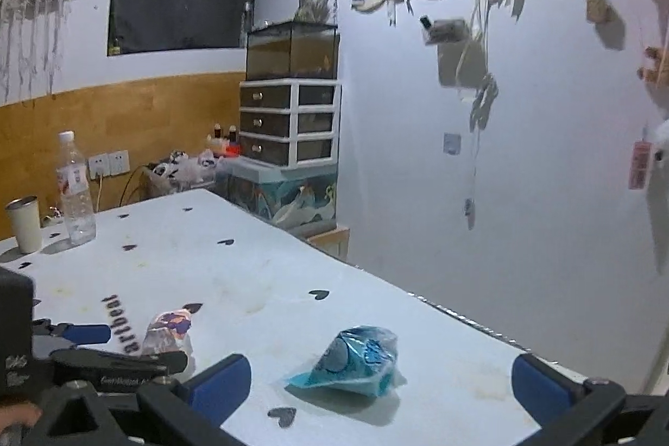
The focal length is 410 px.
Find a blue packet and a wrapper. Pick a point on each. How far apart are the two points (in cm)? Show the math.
Blue packet: at (354, 361), depth ≈ 34.1 cm
Wrapper: at (170, 331), depth ≈ 35.0 cm
Offset across the image ≈ 18.4 cm
Depth offset = 35.0 - 34.1 = 0.9 cm
Distance = √(offset across the image² + depth offset²) = √(18.4² + 0.9²) = 18.4 cm
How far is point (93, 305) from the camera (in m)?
0.462
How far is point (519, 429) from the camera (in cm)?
32.4
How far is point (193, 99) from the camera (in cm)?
141.1
